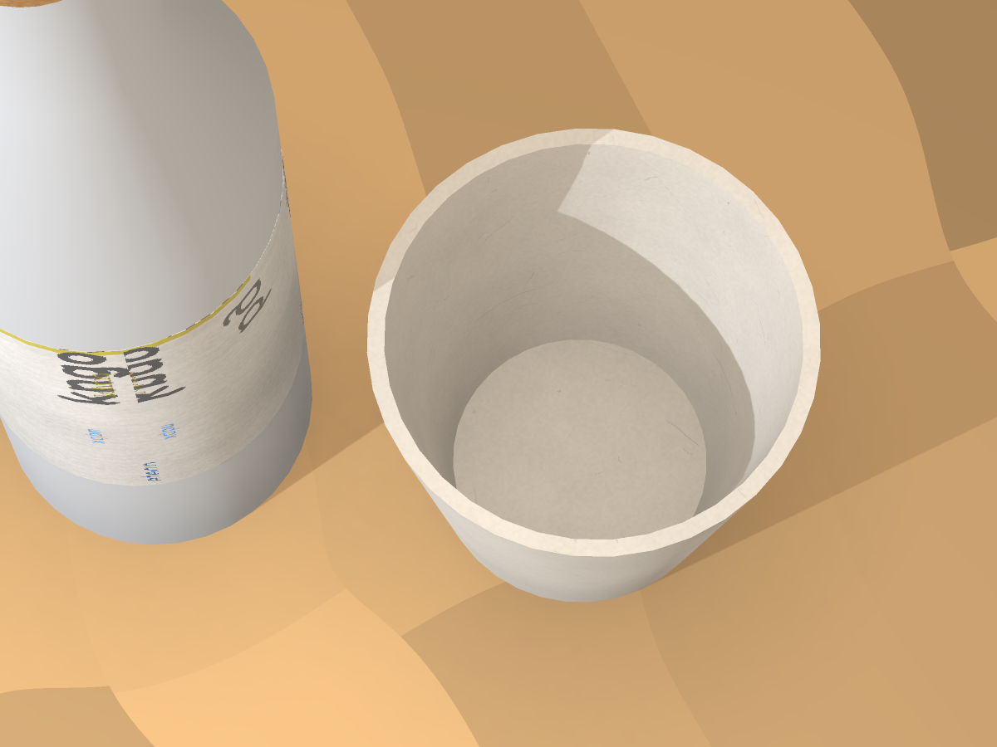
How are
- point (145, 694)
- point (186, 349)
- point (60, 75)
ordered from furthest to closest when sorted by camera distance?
point (145, 694), point (186, 349), point (60, 75)

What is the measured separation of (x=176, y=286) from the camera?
1.716 feet

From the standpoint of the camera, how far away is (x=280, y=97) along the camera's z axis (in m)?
0.680

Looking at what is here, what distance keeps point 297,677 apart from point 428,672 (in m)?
0.025

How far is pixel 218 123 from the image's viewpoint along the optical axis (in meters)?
0.509

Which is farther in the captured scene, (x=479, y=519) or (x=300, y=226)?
(x=300, y=226)

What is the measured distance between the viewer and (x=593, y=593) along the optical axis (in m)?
0.630

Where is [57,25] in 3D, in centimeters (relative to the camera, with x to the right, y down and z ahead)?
(-6.0, -4.8, 45.9)

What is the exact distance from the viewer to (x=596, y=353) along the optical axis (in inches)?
25.93

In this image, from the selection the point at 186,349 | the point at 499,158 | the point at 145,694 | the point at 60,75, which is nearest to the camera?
the point at 60,75

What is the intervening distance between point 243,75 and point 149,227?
0.095 feet

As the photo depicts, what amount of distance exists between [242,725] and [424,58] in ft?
0.466

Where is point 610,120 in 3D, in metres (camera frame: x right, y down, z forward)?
(0.023, -0.051, 0.679)

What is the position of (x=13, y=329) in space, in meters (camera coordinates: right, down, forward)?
(-0.078, -0.007, 0.539)

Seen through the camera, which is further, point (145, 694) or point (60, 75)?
point (145, 694)

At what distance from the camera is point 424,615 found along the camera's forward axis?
646 mm

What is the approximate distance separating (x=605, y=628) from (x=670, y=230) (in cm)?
8.2

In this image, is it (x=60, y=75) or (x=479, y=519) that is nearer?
(x=60, y=75)

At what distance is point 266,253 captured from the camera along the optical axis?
0.548m

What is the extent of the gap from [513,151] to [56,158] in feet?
0.403

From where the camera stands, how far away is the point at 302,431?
0.651 meters

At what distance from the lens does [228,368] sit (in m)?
0.572

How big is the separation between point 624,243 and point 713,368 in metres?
0.032
